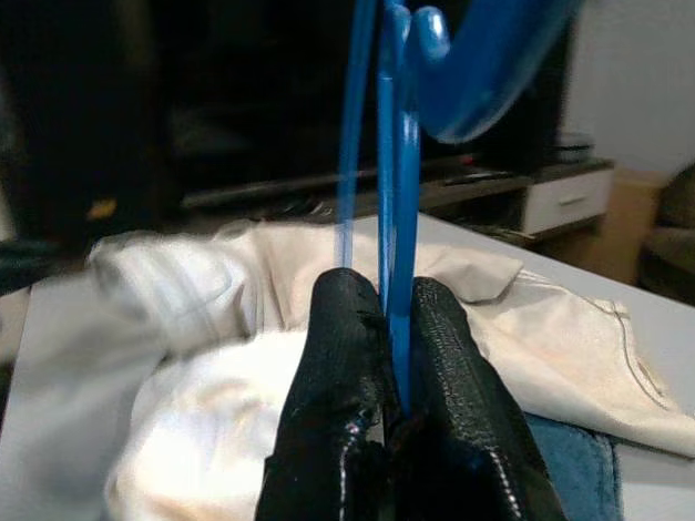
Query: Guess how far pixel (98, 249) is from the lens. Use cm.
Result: roughly 37.0 cm
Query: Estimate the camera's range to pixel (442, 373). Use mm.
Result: roughly 66 mm
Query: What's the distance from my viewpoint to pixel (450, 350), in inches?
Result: roughly 2.7 in
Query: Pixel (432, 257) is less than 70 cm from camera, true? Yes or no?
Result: yes
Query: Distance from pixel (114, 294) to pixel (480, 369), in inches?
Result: roughly 13.6 in
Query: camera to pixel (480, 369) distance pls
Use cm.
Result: roughly 6.7 cm
